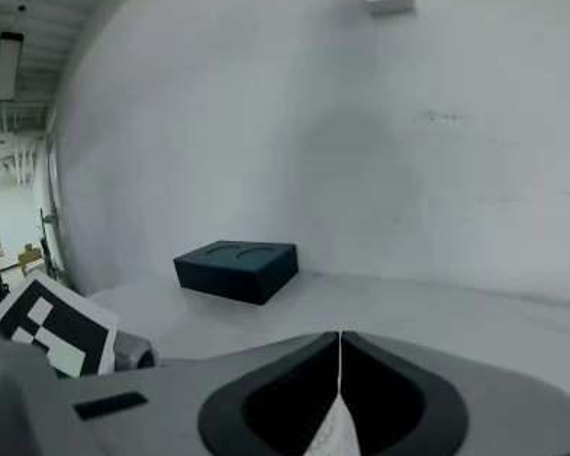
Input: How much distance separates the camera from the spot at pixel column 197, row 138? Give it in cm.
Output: 57.6
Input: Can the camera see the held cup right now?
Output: No
